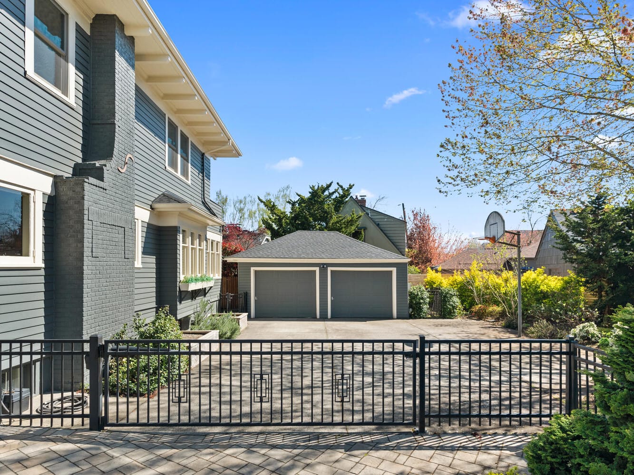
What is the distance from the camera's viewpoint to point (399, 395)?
676 centimetres

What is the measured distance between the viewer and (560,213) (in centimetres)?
1290

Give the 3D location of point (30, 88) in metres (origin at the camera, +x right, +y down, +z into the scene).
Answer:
(-4.27, -2.23, 6.13)

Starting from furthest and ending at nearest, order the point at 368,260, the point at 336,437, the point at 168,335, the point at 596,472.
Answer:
1. the point at 368,260
2. the point at 168,335
3. the point at 336,437
4. the point at 596,472

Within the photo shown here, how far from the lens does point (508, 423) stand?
17.3 ft

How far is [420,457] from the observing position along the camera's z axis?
13.9 ft

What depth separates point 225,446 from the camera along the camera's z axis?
450 centimetres

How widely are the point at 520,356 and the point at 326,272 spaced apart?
13439 mm

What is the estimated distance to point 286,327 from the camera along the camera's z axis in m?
15.1

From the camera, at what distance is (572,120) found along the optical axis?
29.5 feet

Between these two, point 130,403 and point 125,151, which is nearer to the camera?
point 130,403

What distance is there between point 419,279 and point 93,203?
20814 mm

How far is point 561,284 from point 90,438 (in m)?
16.0

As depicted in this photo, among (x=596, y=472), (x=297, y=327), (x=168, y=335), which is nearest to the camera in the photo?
(x=596, y=472)

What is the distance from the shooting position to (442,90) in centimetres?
1010

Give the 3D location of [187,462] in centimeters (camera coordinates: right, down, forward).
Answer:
(-128, 223, 407)

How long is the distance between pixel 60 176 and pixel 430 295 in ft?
53.9

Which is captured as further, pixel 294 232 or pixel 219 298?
pixel 294 232

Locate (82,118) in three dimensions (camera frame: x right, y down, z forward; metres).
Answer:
(-4.35, -2.21, 7.64)

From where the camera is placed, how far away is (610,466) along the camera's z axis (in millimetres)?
2936

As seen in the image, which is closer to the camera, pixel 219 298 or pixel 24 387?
pixel 24 387

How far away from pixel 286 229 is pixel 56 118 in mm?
21312

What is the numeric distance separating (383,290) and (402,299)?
0.93m
